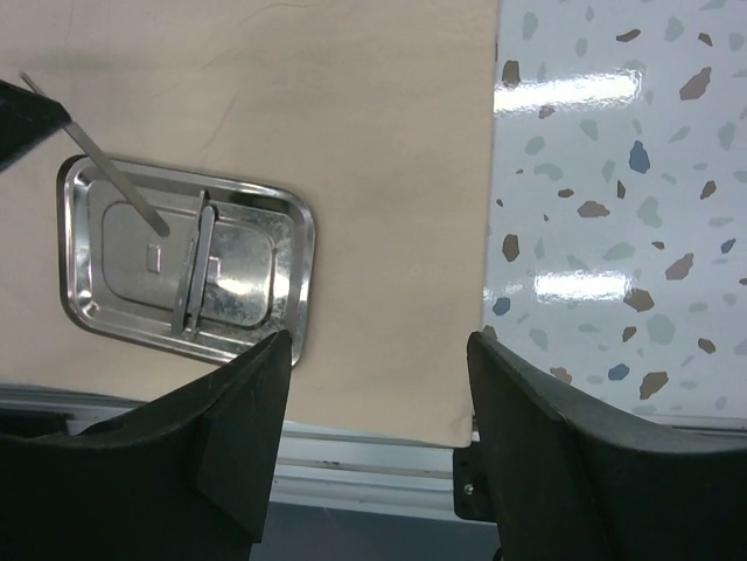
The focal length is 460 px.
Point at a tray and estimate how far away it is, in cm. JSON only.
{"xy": [120, 271], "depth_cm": 42.1}
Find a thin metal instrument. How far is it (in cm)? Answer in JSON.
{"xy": [128, 195], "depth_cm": 39.0}
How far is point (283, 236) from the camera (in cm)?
37.5
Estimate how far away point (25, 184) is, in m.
0.423
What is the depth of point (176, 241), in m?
0.400
